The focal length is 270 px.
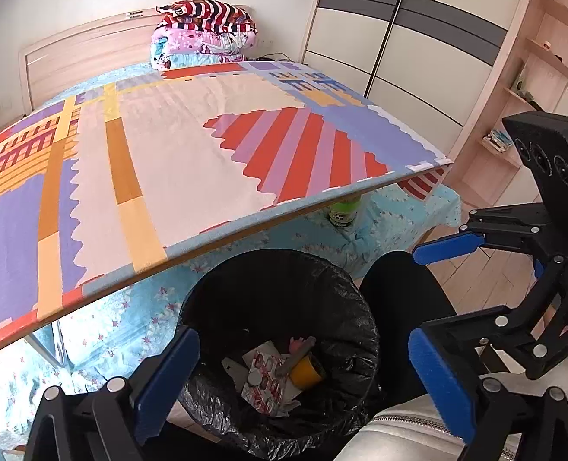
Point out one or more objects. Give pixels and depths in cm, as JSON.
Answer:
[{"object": "yellow cap", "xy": [306, 373], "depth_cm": 34.7}, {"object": "green bottle", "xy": [343, 213], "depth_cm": 58.6}, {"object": "colourful patterned cloth", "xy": [194, 164], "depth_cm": 25.2}, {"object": "wardrobe", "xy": [406, 39], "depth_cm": 136.6}, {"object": "red-and-white pill blister pack", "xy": [265, 375], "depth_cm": 34.0}, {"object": "black-lined trash bin", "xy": [341, 302], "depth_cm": 33.8}]

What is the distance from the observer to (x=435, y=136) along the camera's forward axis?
1519 millimetres

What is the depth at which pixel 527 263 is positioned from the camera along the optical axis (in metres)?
1.454

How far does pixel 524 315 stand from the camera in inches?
3.26

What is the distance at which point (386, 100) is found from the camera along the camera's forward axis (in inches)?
67.79

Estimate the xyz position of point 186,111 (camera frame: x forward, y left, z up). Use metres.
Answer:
(0.332, 0.139, 0.171)

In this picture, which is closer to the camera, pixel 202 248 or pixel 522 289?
pixel 202 248

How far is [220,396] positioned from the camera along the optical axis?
209 mm

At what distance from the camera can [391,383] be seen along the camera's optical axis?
0.286m

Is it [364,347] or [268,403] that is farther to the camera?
[268,403]

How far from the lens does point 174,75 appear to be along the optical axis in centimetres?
43.8

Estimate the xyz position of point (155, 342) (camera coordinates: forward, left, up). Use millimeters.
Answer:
(372, 215, -177)

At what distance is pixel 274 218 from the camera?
0.709ft

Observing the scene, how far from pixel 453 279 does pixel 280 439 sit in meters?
1.346

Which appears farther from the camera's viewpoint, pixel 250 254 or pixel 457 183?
pixel 457 183

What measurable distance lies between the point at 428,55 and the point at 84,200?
6.460ft

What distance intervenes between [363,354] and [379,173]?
218mm

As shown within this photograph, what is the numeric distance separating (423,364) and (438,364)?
1.3 cm
